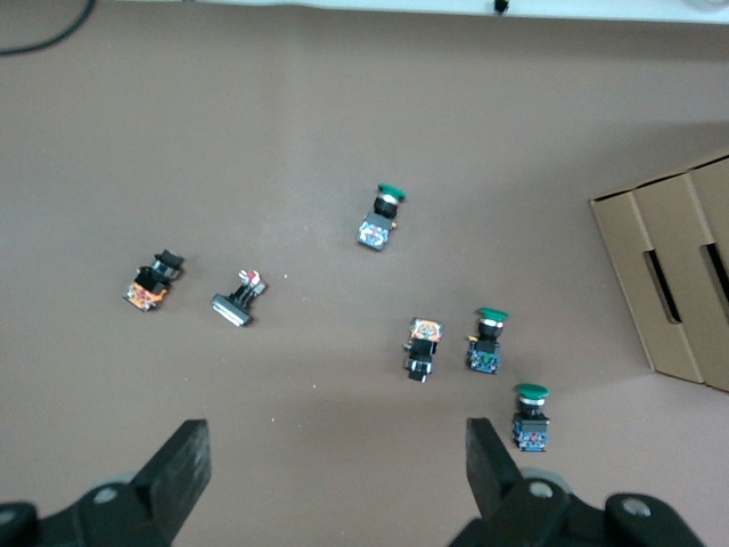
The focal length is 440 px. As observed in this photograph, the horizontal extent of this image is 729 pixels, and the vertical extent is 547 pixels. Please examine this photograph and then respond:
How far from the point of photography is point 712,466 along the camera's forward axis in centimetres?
57.2

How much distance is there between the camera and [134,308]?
55.8 centimetres

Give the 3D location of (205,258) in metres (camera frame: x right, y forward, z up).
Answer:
(-0.207, 0.562, 0.022)

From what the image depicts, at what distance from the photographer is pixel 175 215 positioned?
562mm

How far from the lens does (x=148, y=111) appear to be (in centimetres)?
56.4

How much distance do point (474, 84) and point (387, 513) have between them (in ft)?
1.86

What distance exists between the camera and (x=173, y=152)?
56.4cm

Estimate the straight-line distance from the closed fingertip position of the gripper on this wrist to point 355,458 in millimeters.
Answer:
434

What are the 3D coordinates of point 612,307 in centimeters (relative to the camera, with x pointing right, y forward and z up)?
(32.0, 57.3, -4.1)

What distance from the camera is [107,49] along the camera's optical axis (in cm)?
56.5

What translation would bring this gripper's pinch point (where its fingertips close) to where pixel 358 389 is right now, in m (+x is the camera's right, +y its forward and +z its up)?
(-0.001, 0.399, -0.085)

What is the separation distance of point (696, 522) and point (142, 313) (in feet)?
2.51

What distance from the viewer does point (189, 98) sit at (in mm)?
566

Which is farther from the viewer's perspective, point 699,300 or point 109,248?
point 109,248

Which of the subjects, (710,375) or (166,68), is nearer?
(710,375)

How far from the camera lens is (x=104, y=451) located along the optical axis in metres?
0.55

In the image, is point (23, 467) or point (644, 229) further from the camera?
point (23, 467)

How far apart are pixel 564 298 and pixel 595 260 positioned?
0.06 meters

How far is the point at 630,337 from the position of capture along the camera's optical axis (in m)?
0.57

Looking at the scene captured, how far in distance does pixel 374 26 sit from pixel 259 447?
22.21 inches

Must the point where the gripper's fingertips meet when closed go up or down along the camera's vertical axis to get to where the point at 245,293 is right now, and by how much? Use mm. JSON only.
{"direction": "up", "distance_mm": 38}

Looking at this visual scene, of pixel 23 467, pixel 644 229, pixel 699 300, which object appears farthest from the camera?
pixel 23 467

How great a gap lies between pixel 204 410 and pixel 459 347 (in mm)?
336

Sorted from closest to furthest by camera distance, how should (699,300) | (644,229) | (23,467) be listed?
(699,300), (644,229), (23,467)

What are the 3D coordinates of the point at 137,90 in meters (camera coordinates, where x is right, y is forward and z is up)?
(-0.297, 0.565, 0.239)

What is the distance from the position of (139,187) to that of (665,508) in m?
0.61

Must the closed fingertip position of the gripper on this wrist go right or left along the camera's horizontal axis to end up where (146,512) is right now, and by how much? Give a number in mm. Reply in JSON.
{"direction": "left", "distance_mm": 43}
